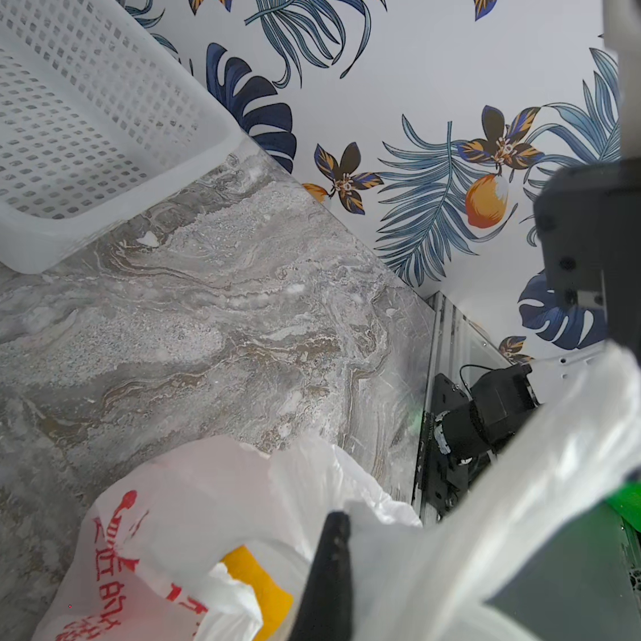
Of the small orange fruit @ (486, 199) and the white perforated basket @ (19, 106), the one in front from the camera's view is the white perforated basket.
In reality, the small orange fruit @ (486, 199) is 6.7 cm wide.
